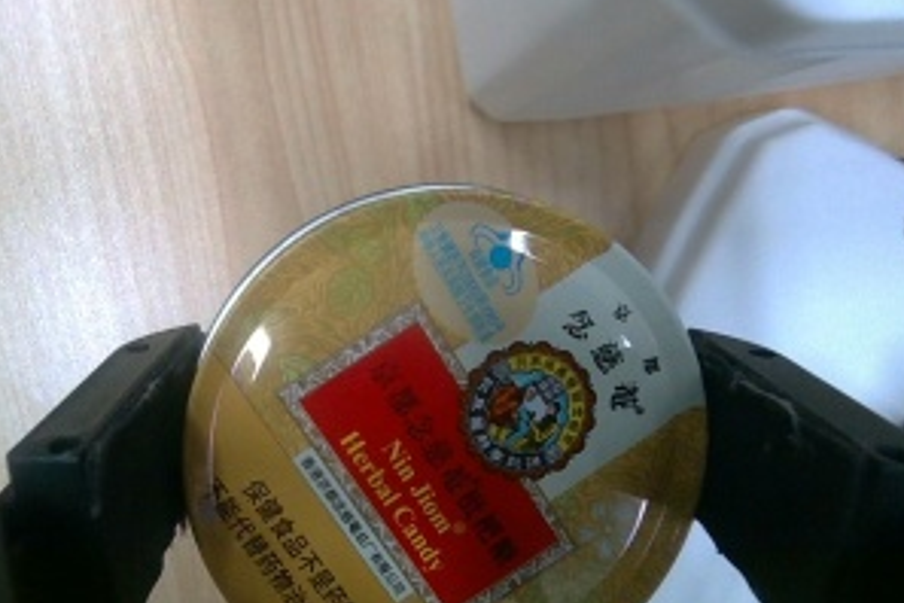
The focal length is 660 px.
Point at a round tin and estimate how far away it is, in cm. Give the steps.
Pixel: (445, 449)
Endpoints: (187, 443), (704, 443)
Span in the image = 704 - 187 = 517 px
Real span ~ 6.6 cm
Depth = focal length * real span / span in the image = 660 * 6.6 / 517 = 8.4 cm
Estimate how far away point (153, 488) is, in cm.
8.0
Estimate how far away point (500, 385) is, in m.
0.08
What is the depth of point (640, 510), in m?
0.09
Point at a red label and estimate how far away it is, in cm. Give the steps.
Pixel: (464, 516)
Endpoints: (359, 363), (504, 581)
Span in the image = sqrt((504 - 359)**2 + (581 - 363)**2) = 262 px
Real span ~ 3.4 cm
Depth = focal length * real span / span in the image = 660 * 3.4 / 262 = 8.6 cm
